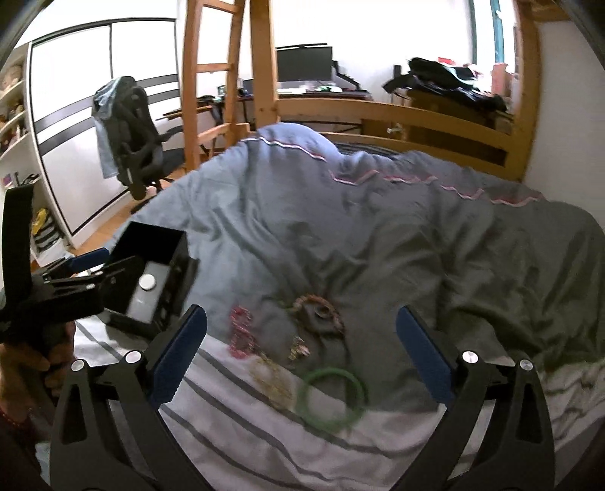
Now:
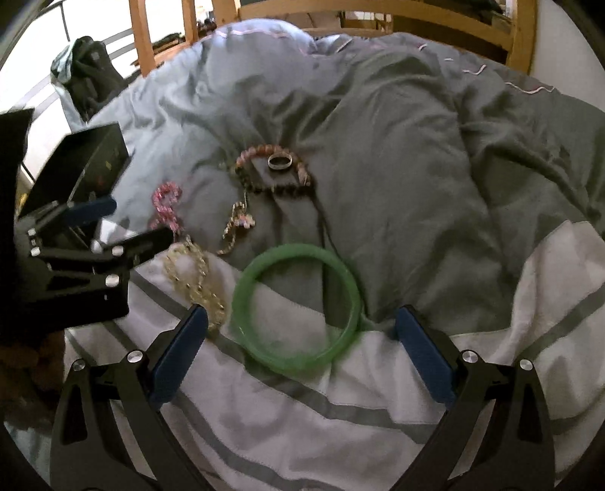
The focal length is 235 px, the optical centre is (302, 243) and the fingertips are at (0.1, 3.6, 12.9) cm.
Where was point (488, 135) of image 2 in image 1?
[458, 293]
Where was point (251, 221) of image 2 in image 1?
[307, 352]
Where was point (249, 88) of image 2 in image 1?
[298, 234]
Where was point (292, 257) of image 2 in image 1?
[329, 373]
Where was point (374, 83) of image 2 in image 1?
[390, 258]
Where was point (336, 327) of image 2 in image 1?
[350, 408]
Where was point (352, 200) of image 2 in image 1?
[366, 346]
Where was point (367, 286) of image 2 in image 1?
[368, 391]
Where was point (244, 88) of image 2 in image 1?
[294, 233]
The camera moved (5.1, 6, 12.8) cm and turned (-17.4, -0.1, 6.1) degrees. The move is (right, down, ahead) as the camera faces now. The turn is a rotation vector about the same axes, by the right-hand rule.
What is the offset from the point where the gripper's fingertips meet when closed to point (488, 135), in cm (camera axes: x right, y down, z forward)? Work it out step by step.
Same point in image 1: (458, 293)
Lens distortion: too large to triangulate
Depth ≈ 13.8 cm
Right of the camera ≈ 16.1 cm
Down from the camera ≈ -9.4 cm
From the fingertips = (right, down, depth) - fingertips = (16.1, -9.4, 13.8) - (0.1, 3.6, 12.9) = (16.0, -13.0, 0.9) cm
Between the fingers? no
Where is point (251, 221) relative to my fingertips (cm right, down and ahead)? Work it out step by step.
Same point in image 1: (307, 352)
Lens distortion: small
Corrected for the turn = (307, 352) rotated by (17.4, 0.1, -6.1) degrees = (314, 273)
Parallax in x = 314 - 251 = 63 px
Pixels from centre = 314 - 302 = 12 px
Depth = (focal length · move right - pixels from centre · move ahead) / parallax = (235 · 5.1 - 12 · 12.8) / 63 = (1198.5 - 153.6) / 63 = 1044.9 / 63 = 16.6 cm
Right of the camera = (x - centre x) · depth / focal length = (251 - 302) · 16.6 / 235 = -3.6 cm
Down from the camera = (y - centre y) · depth / focal length = (221 - 243) · 16.6 / 235 = -1.6 cm
From the fingertips = (right, down, depth) - fingertips = (-3.6, -1.6, 16.6) - (0.1, 3.6, 12.9) = (-3.7, -5.2, 3.7) cm
Between the fingers? no
